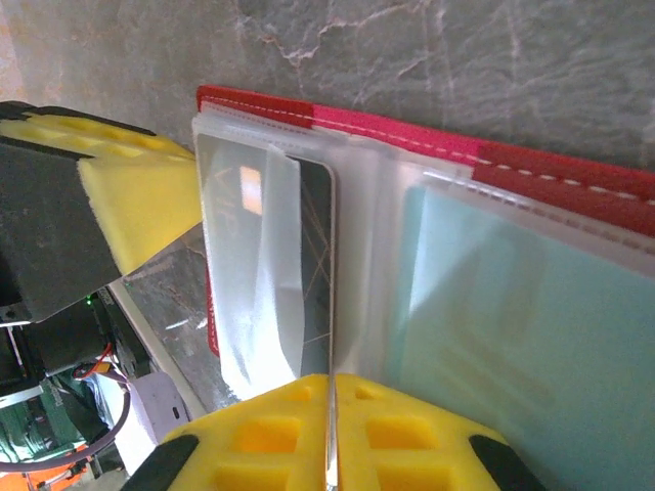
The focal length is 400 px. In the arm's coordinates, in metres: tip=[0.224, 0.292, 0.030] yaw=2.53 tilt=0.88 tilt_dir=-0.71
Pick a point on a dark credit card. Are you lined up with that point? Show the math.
Dark credit card: at (317, 276)
Going straight down, the gripper lands at: (345, 385)
Gap right in the image ≈ -0.009 m
Gap up in the image ≈ 0.027 m
Image right, in the arm's axes = (cos(yaw), sin(yaw)) = (cos(2.53), sin(2.53)) = (-0.819, 0.574)
Image up, in the arm's axes = (-sin(yaw), cos(yaw)) = (-0.574, -0.819)
Move = gap right × image right + gap up × image up = -0.009 × (-0.819, 0.574) + 0.027 × (-0.574, -0.819) = (-0.008, -0.027) m
Goal = tip + move = (0.224, 0.292) + (-0.008, -0.027) = (0.216, 0.265) m
Length of the move = √((-0.008)² + (-0.027)²) = 0.028 m
Lined up (within 0.02 m)? 0.028 ≥ 0.02, so no
